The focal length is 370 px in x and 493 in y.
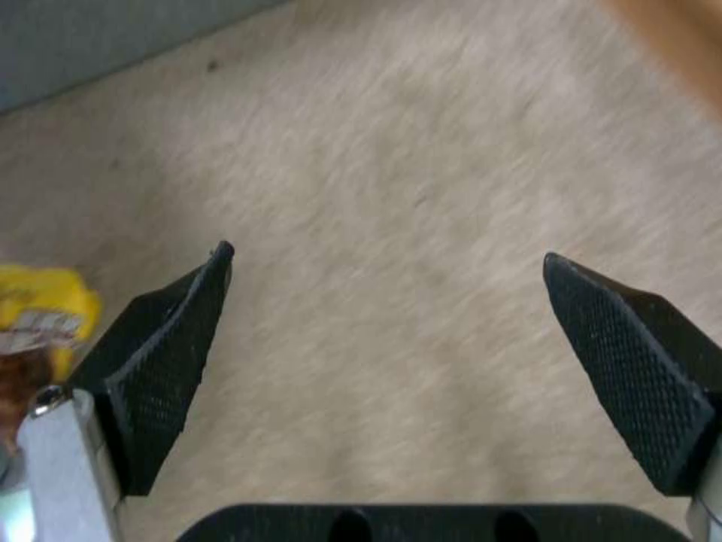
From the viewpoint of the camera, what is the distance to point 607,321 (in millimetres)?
94

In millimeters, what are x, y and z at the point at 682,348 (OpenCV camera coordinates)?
(69, 12, 78)

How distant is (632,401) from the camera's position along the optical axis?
8.6 cm

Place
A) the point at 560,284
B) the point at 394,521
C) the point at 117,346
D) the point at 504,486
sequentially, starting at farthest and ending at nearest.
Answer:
the point at 504,486
the point at 560,284
the point at 117,346
the point at 394,521

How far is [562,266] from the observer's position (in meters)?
0.12

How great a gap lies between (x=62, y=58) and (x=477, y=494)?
0.42 meters

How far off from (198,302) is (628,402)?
0.11m

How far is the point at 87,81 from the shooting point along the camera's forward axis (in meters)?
0.34

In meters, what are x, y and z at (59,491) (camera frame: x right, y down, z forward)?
(-0.050, 0.027, 0.060)

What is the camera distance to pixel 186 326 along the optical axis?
93 mm

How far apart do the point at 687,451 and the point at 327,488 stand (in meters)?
0.20

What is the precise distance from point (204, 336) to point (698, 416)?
0.12m

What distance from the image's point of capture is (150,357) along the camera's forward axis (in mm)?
79

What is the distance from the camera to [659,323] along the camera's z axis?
3.33 inches

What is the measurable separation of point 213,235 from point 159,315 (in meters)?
0.22

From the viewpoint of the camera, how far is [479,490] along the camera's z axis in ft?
0.78

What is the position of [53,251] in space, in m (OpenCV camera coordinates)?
(-0.245, -0.013, 0.288)

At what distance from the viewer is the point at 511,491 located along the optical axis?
0.24 meters

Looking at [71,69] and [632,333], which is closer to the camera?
[632,333]

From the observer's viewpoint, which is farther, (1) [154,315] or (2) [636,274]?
(2) [636,274]

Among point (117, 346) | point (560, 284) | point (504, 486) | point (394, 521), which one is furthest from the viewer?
point (504, 486)

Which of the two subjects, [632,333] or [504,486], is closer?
[632,333]
